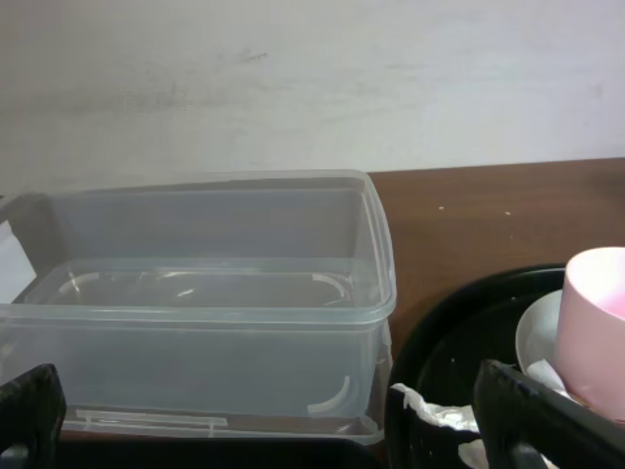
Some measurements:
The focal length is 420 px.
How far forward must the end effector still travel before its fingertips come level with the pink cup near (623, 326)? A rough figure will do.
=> 0.10 metres.
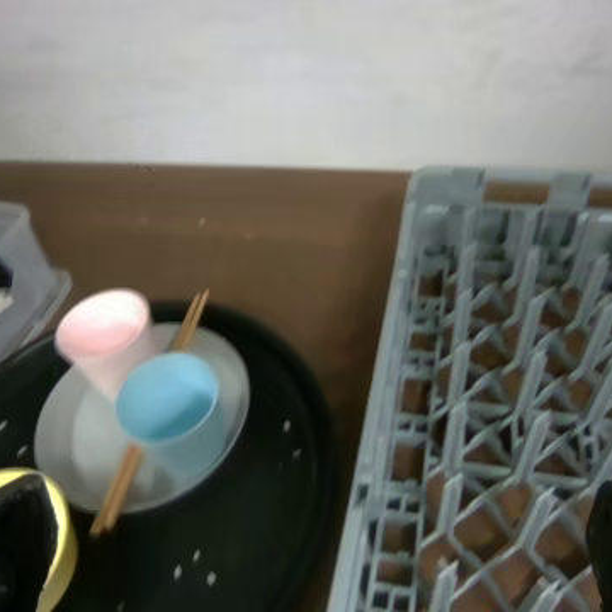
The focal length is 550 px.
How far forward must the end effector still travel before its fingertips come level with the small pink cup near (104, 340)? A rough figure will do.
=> 0.33 metres.
